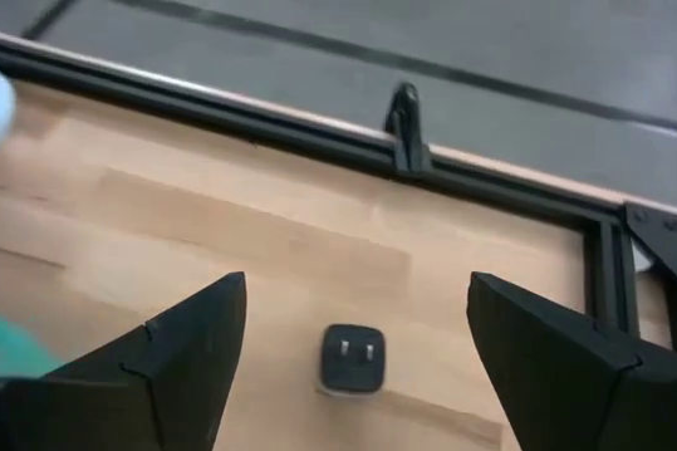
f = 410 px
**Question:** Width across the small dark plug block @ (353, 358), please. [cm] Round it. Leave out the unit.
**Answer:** 3

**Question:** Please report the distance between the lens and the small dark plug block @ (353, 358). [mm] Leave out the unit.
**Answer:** 196

